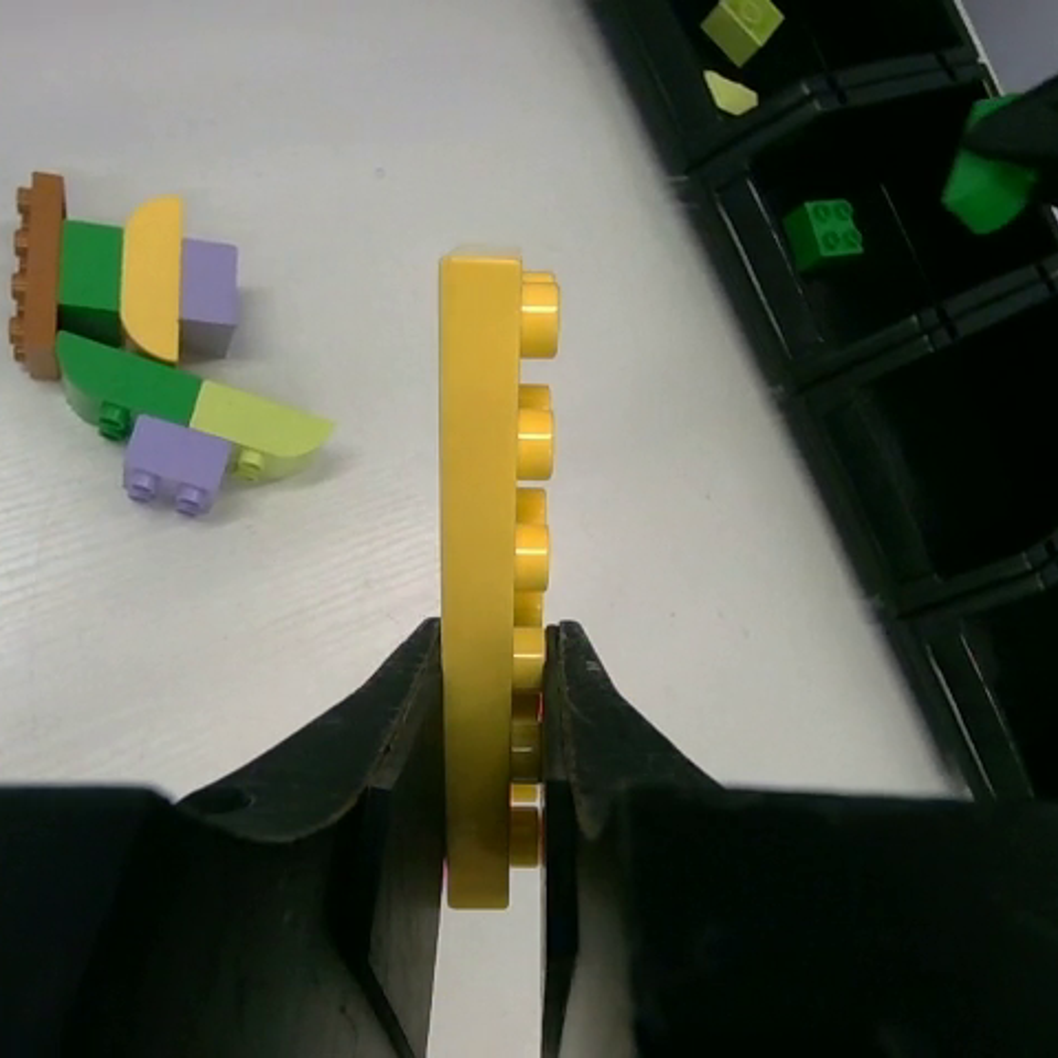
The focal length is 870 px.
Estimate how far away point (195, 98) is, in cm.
34.9
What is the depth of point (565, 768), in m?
0.085
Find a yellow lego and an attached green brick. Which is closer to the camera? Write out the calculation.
Yellow lego: at (499, 309), depth ~ 10.1 cm
Attached green brick: at (823, 232), depth ~ 45.4 cm
Depths: 10.1 < 45.4
Answer: yellow lego
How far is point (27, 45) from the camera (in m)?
0.325
